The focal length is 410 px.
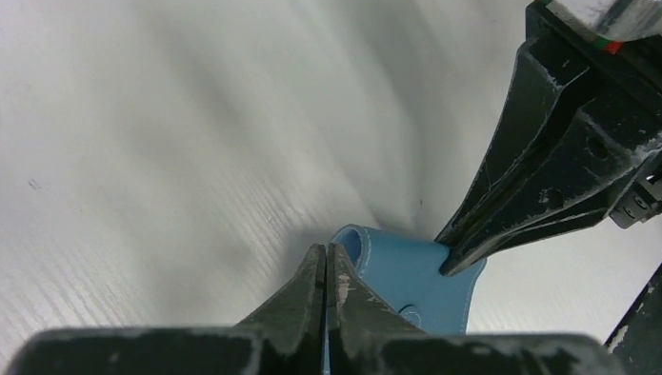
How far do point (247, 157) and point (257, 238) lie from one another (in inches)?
1.55

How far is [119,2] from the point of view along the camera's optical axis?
184 mm

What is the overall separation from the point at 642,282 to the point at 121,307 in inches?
14.30

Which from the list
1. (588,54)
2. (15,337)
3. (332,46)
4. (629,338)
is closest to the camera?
(588,54)

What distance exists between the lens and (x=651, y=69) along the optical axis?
120mm

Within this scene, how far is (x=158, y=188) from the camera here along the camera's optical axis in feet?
0.597

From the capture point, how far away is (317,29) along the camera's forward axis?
22.4 cm

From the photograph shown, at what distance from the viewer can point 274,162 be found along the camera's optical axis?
0.673ft

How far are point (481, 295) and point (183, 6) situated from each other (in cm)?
22.8

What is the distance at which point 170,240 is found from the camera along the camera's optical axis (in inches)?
7.14

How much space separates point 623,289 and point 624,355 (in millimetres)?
48

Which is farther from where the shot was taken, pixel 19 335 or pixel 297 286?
pixel 19 335

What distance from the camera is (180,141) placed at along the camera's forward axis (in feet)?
0.616

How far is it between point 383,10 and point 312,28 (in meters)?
0.048

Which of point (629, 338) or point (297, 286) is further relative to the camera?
point (629, 338)

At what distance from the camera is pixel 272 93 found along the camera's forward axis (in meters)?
0.209

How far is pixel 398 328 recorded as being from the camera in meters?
0.074

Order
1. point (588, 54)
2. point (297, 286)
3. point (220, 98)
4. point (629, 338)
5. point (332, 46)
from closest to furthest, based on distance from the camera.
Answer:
point (297, 286), point (588, 54), point (220, 98), point (332, 46), point (629, 338)

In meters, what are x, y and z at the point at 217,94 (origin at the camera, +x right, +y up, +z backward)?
(-0.054, 0.044, -0.198)

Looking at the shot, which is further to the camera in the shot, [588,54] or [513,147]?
[513,147]

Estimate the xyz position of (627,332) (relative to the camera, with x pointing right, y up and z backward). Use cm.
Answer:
(22.1, -10.9, -30.1)

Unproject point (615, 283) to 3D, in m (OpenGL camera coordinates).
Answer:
(0.213, -0.072, -0.302)
